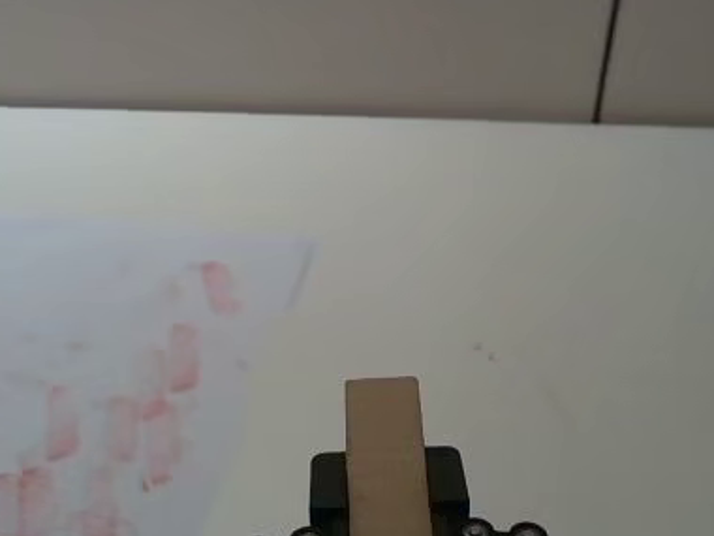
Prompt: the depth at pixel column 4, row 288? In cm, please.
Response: approx. 37.4 cm

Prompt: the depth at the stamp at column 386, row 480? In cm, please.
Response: approx. 16.0 cm

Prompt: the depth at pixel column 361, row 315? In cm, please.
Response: approx. 35.0 cm

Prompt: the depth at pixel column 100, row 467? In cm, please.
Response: approx. 30.0 cm

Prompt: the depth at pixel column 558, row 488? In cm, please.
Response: approx. 28.3 cm

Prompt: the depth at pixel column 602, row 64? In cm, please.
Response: approx. 43.6 cm

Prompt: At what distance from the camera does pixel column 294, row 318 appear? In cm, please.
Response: approx. 35.0 cm

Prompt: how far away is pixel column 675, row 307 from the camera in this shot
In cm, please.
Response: approx. 34.1 cm

